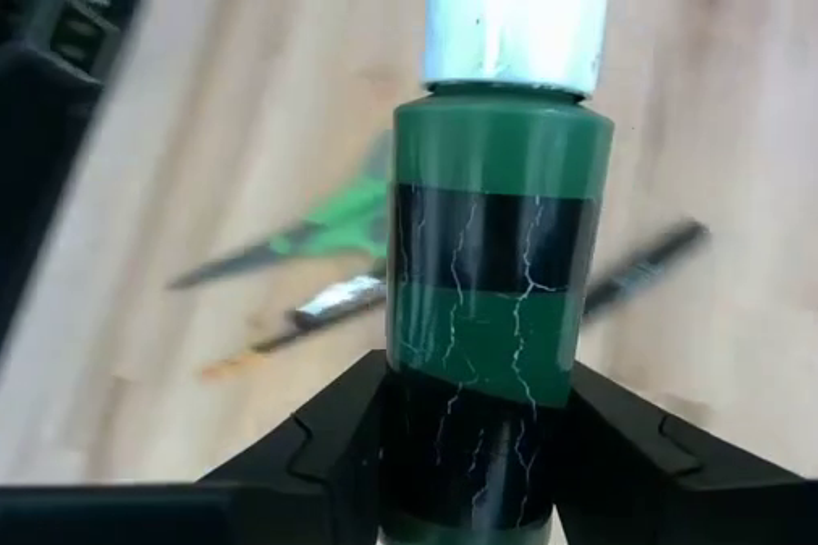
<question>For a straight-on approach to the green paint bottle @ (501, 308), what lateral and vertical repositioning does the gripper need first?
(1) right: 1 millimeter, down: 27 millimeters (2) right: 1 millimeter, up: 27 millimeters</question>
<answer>(2)</answer>
